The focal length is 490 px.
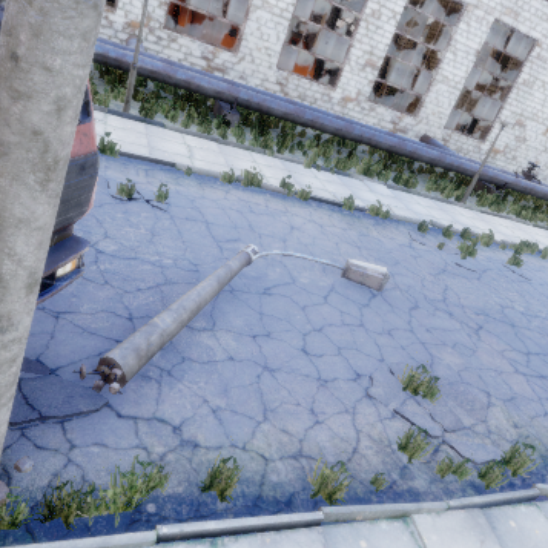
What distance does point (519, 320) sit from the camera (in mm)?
10437

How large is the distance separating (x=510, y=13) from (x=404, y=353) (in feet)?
68.2

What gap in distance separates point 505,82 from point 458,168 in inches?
359

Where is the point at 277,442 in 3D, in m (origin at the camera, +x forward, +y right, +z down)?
(5.31, 0.06, 1.83)

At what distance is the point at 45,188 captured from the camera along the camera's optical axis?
285 centimetres

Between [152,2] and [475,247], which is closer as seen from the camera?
[475,247]

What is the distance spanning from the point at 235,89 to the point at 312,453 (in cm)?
1355

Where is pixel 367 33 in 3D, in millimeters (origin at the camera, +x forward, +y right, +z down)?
(20440, 4013, -10091)

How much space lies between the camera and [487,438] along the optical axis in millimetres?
6458

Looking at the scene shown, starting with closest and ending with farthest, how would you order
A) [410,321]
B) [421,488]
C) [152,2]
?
[421,488]
[410,321]
[152,2]

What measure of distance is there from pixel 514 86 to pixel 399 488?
78.9 feet

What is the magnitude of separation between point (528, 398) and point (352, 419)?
12.0 ft

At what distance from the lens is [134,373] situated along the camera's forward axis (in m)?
5.33

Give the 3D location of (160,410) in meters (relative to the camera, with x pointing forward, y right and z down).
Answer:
(5.23, -1.15, 1.43)

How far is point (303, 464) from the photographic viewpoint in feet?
16.9

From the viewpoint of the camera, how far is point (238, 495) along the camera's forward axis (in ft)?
15.1

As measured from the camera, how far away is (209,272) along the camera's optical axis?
26.3 ft

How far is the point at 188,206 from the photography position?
32.8ft

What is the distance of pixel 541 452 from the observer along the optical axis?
21.5 ft

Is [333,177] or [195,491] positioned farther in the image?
[333,177]

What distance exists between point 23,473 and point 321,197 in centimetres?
1002

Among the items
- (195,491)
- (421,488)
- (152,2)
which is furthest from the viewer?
(152,2)

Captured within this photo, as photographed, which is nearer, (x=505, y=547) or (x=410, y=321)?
(x=505, y=547)
